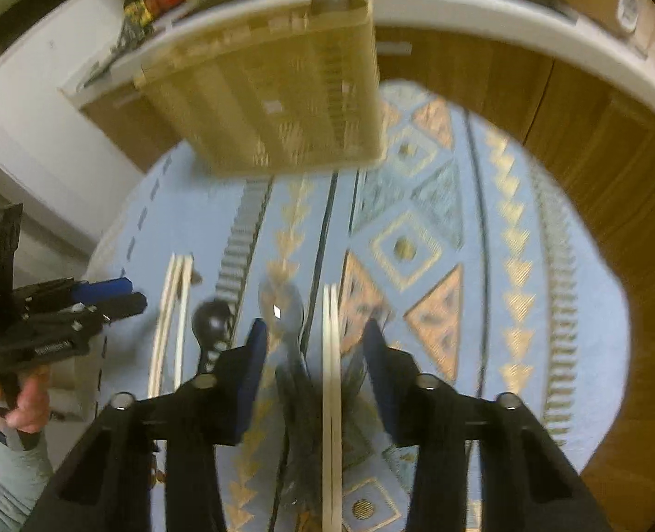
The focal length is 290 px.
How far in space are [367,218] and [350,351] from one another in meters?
0.11

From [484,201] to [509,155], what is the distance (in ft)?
0.23

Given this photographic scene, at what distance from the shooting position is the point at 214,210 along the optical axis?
27.0 centimetres

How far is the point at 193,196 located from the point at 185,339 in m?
0.16

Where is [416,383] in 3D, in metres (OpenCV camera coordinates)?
(0.028, 0.037, 0.082)

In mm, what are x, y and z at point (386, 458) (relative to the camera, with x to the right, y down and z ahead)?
(43, 136, 165)

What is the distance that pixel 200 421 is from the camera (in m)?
0.07

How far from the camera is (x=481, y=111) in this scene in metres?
0.38

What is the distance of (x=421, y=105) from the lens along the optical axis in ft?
0.87

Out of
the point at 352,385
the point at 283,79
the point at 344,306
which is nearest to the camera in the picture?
the point at 283,79

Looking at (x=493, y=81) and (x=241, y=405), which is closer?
(x=241, y=405)

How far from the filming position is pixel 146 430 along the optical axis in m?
0.06

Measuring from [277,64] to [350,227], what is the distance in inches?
5.45

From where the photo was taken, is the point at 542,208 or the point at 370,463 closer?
the point at 370,463

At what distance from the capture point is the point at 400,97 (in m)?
0.28

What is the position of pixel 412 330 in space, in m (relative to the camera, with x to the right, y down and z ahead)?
(0.061, 0.046, 0.194)

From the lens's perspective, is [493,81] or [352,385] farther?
[493,81]

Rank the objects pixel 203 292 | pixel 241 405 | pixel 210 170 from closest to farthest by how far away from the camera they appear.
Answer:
1. pixel 241 405
2. pixel 203 292
3. pixel 210 170

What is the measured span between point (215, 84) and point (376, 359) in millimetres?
201

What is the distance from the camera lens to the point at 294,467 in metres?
0.17

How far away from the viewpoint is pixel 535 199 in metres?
0.20

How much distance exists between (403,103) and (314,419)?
31.8 cm

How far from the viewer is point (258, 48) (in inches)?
5.27
